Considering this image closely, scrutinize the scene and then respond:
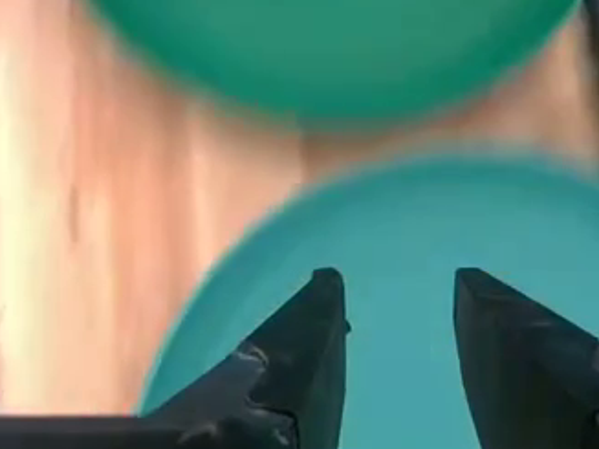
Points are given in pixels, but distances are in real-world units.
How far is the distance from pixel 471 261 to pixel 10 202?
0.204 m

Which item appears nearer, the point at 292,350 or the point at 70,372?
the point at 292,350

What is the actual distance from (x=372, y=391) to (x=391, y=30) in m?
0.161

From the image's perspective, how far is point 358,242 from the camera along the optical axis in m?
0.254

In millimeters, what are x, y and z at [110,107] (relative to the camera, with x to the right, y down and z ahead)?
(-86, -54, 278)

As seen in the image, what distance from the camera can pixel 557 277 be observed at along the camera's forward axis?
243 millimetres

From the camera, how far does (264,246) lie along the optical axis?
252 millimetres

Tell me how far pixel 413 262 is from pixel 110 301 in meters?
0.130

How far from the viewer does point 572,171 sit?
0.247m

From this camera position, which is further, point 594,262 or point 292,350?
point 594,262

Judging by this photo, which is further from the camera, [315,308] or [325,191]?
[325,191]

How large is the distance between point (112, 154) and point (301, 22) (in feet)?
0.346

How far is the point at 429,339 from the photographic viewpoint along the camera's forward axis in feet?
0.803

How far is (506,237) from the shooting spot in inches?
9.77

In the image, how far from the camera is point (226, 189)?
266 millimetres

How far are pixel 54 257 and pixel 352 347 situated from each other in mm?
135

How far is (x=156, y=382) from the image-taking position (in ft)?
0.790

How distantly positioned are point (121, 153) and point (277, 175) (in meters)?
0.071

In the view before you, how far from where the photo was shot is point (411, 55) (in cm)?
26.6

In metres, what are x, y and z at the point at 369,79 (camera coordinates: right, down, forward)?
(0.032, -0.066, 0.266)

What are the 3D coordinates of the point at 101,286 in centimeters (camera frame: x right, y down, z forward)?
(-8.4, 2.6, 26.3)
